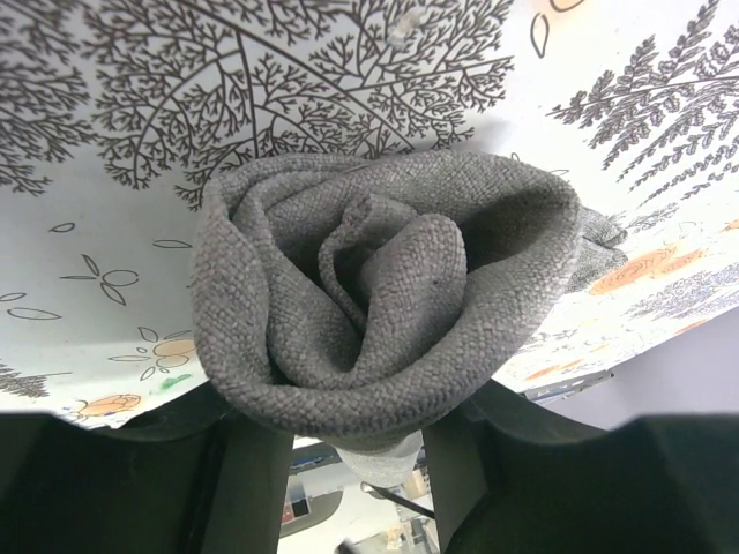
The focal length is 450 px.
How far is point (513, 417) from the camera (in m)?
0.076
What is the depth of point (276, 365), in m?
0.079
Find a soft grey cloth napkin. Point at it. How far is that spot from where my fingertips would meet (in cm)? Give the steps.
Where the fingertips would meet: at (356, 336), depth: about 14.9 cm
Soft grey cloth napkin: at (365, 291), depth: about 9.0 cm
Ahead = object depth - fingertip depth = 9.0 - 14.9 = -5.9 cm
Right of the fingertips: about 0.2 cm
Down from the fingertips: about -1.6 cm
Straight-line distance = sqrt(ahead^2 + right^2 + down^2) = sqrt((-5.9)^2 + 0.2^2 + (-1.6)^2) = 6.1 cm
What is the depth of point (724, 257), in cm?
26.7
